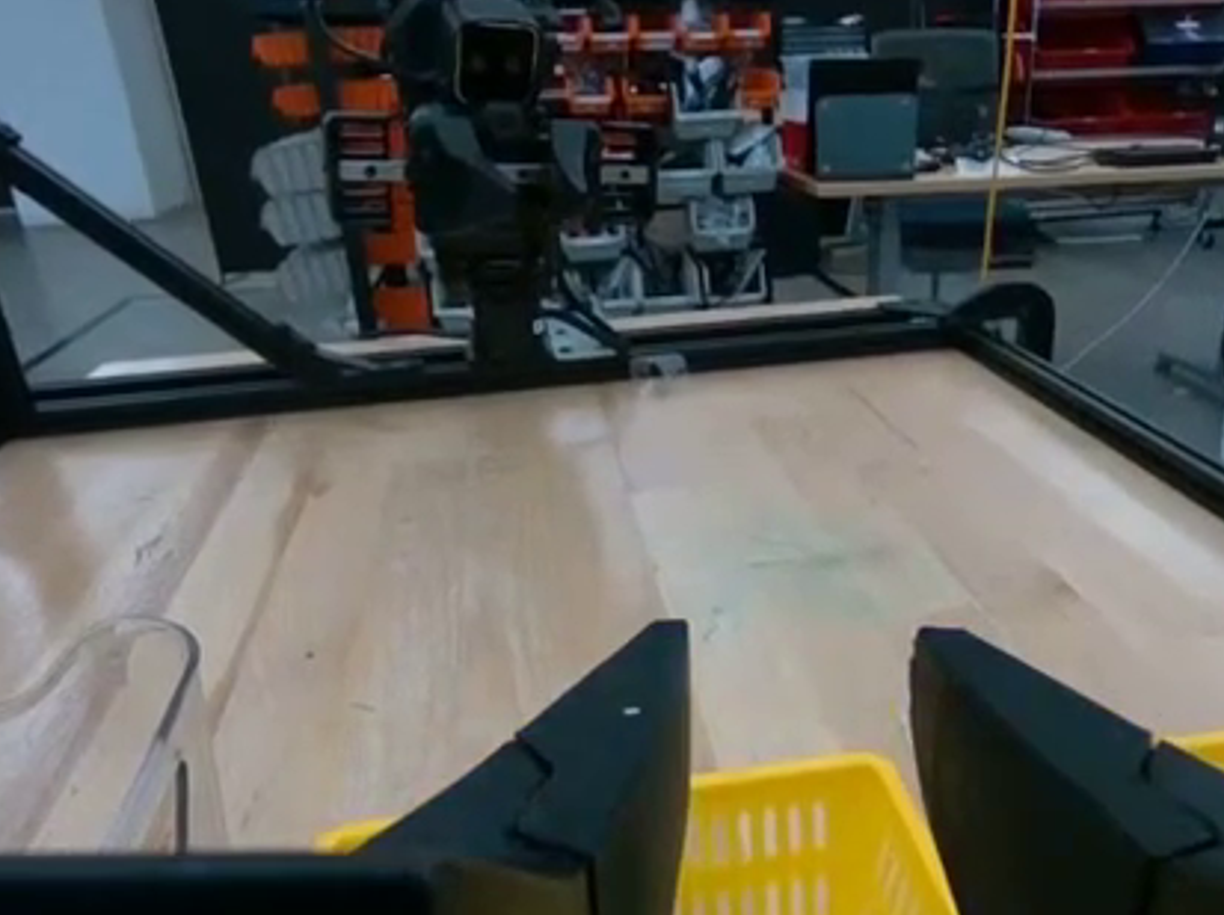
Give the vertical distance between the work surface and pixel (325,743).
0.0 centimetres
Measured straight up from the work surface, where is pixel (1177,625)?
0.0 centimetres
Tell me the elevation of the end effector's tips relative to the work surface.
17.7 centimetres
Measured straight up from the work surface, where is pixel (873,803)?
5.0 centimetres
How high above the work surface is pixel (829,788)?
5.0 centimetres
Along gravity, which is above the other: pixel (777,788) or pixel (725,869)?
pixel (777,788)
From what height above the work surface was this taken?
24.1 centimetres
